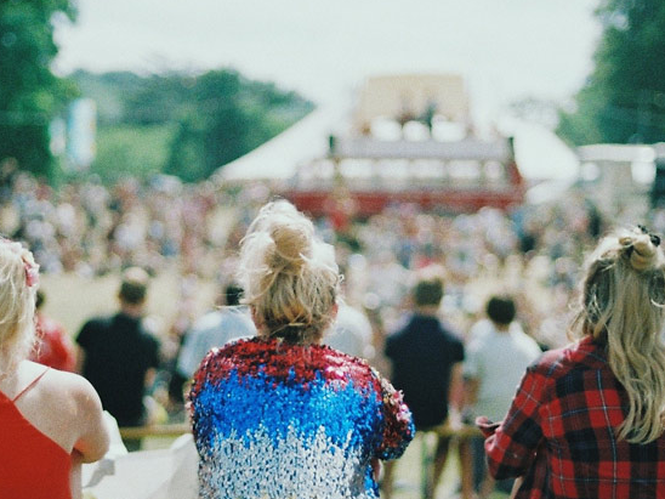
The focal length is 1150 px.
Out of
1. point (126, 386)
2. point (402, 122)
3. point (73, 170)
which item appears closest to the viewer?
point (126, 386)

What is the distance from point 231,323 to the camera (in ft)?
23.0

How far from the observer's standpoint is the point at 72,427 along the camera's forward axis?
9.07 feet

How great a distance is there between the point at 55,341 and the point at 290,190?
2366 cm

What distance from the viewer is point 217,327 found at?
7.09m

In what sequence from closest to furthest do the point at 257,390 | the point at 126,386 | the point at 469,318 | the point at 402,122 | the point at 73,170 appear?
the point at 257,390, the point at 126,386, the point at 469,318, the point at 402,122, the point at 73,170

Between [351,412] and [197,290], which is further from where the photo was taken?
[197,290]

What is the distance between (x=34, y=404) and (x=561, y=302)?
1564 cm

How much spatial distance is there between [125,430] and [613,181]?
26.6 m

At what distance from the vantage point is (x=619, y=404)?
3317 mm

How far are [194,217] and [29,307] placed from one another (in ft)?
82.8

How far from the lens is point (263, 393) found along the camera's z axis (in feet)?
9.73

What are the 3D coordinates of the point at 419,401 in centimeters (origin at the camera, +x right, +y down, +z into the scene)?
(58, 101, 766)

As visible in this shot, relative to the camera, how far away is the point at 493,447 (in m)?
3.46

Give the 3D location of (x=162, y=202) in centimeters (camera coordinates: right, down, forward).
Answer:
(-421, -116, 2829)

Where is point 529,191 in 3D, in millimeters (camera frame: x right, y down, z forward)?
(5768, -1698, 33874)

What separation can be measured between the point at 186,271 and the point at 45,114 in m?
21.4

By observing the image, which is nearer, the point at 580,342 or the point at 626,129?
the point at 580,342

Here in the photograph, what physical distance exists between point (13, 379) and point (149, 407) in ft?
17.2

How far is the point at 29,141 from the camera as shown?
3851cm

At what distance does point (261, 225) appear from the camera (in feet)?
10.9

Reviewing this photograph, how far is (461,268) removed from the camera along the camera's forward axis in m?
20.5
